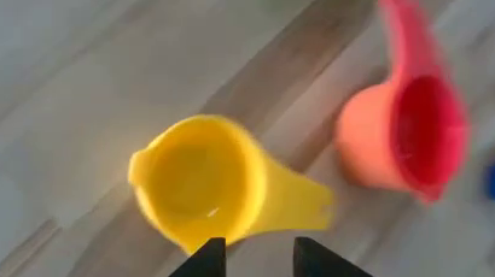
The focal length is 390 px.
Q1. Is the yellow cup near (x=216, y=190) left or right of the robot hand?
A1. Left.

Q2. distance from camera to the yellow cup near (x=216, y=190), in centimetres? No need to be exact. Spell it out.
A2. Twenty-four centimetres.

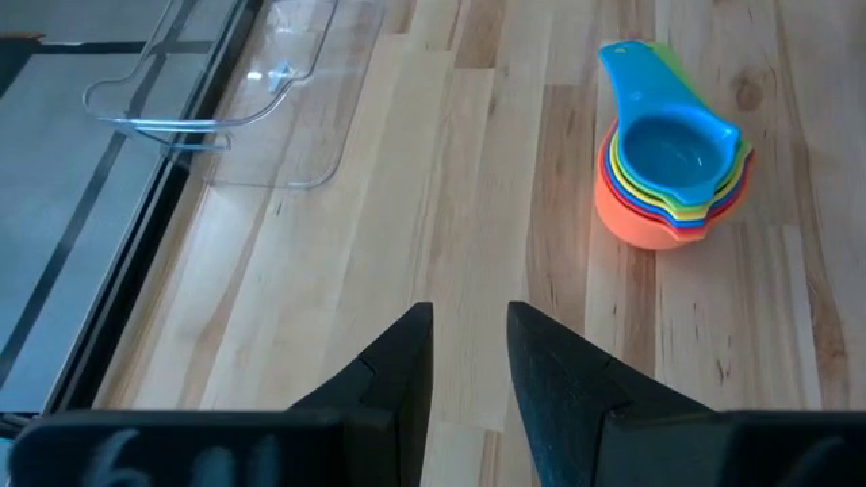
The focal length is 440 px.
Q3. Is the light blue cup near (x=678, y=141) left or right of the robot hand?
A3. Right.

Q4. distance from camera to the light blue cup near (x=678, y=141), in centimetres? No need to be exact. Spell it out.
A4. Twenty-seven centimetres.

